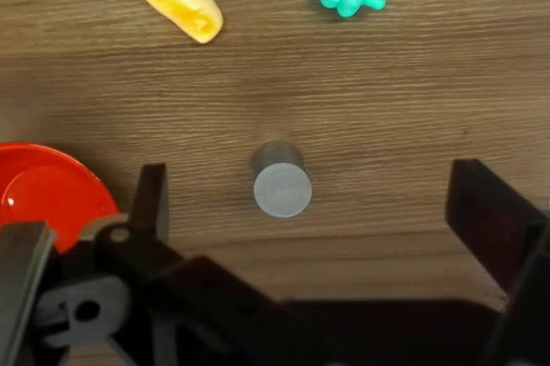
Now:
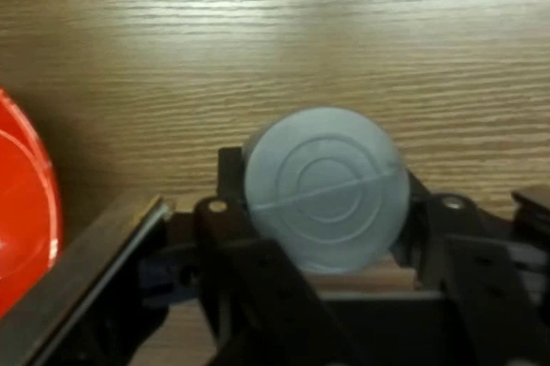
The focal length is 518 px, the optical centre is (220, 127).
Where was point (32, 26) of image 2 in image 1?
[76, 104]
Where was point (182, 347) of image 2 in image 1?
hidden
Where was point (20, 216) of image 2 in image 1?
[81, 217]
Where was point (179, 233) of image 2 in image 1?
on the gripper
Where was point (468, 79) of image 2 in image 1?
[332, 132]
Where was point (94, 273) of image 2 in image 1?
on the gripper
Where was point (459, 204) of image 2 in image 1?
on the gripper
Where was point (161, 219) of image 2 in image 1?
on the gripper
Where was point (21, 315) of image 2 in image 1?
on the gripper
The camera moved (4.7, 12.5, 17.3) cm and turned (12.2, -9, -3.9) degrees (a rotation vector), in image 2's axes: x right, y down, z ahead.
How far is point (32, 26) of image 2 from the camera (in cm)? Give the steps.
Match in image 1: (76, 104)
Lens distortion: small
Without the rotation = (76, 104) rotated by (-12.2, 9, 3.9) degrees = (158, 207)
Parallax in y = 207 - 26 = 181 px
Pixels from centre = 207 - 127 = 80 px
Depth = (focal length × move down - pixels from centre × move ahead) / parallax = (518 × 12.5 - 80 × 17.3) / 181 = (6475 - 1384) / 181 = 5091 / 181 = 28.1 cm
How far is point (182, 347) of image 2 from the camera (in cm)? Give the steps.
Match in image 1: hidden, so can't triangulate
Estimated depth ≈ 26.1 cm
